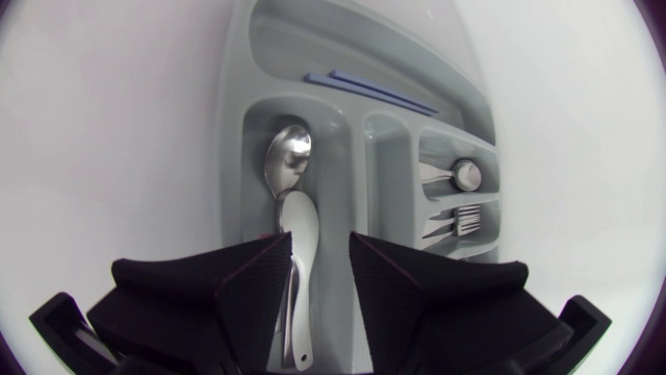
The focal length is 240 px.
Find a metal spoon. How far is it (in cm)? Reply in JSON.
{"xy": [288, 155], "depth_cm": 13.0}
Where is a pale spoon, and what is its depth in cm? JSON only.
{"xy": [300, 223], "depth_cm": 13.3}
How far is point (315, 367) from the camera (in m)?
0.13
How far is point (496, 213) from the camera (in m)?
0.27
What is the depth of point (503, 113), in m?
0.47
